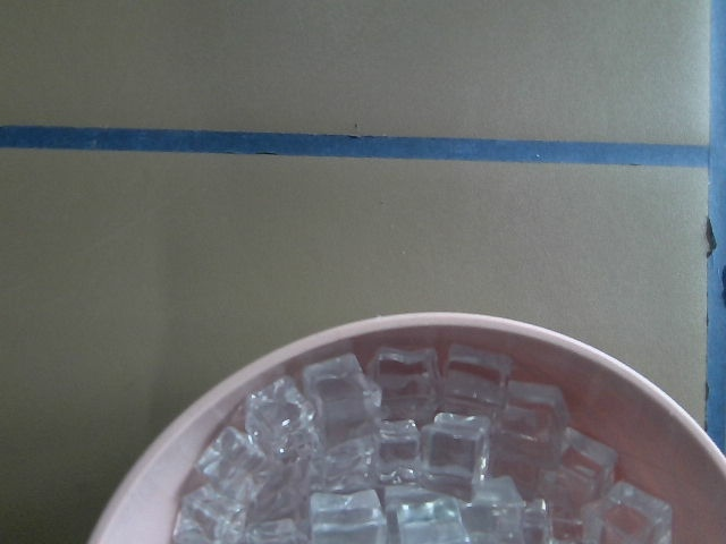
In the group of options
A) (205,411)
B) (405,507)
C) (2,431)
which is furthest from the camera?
(2,431)

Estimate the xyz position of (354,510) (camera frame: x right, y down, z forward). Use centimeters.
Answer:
(-0.3, 8.3, 18.1)

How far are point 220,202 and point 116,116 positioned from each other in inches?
2.39

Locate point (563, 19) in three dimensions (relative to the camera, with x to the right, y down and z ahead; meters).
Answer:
(0.093, -0.118, 0.246)

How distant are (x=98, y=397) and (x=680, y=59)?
0.313 m

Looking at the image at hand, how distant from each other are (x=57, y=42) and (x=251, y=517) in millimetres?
221

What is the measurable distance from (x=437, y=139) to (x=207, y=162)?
106 mm

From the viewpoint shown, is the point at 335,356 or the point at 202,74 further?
the point at 202,74

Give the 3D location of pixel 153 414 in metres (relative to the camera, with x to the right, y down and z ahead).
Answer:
(-0.095, 0.065, 0.236)

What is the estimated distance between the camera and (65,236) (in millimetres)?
235

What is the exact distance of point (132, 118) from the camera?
0.237m

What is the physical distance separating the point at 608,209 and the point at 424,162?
0.293 ft

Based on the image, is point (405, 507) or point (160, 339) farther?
point (160, 339)

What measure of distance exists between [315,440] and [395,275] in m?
0.086

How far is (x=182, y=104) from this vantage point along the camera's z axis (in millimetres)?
238

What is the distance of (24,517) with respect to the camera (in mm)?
233

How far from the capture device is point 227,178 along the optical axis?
23.9 cm

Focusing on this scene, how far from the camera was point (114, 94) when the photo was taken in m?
0.237

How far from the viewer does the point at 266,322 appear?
239 millimetres

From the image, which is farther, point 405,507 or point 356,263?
point 356,263

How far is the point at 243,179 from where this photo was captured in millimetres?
239

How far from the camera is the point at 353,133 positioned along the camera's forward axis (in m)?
0.241

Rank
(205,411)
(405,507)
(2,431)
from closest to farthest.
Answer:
(205,411) < (405,507) < (2,431)
